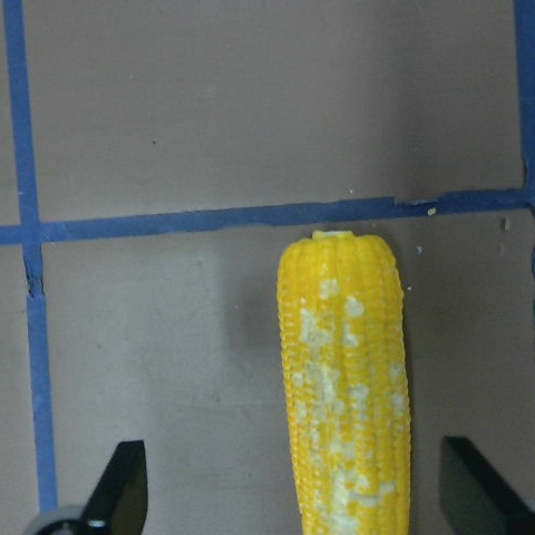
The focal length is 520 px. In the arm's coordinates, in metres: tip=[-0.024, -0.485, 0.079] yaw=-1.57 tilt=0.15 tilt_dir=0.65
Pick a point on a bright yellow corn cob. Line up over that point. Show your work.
Bright yellow corn cob: pixel (339, 281)
Where the gripper would land: (292, 412)
Error right in the picture ~ 0.019 m
Error up in the picture ~ 0.053 m
Picture right, in the arm's axes = (cos(yaw), sin(yaw)) = (cos(-1.57), sin(-1.57)) = (0.001, -1.000)
Picture up, in the arm's axes = (-sin(yaw), cos(yaw)) = (1.000, 0.001)
Move = error right * picture right + error up * picture up = 0.019 * (0.001, -1.000) + 0.053 * (1.000, 0.001) = (0.053, -0.019) m
Goal = tip + move = (-0.024, -0.485) + (0.053, -0.019) = (0.029, -0.504) m
Distance to move = sqrt(0.053**2 + (-0.019)**2) = 0.056 m
Lined up to begin with (within 0.02 m)? 0.056 >= 0.02, so no
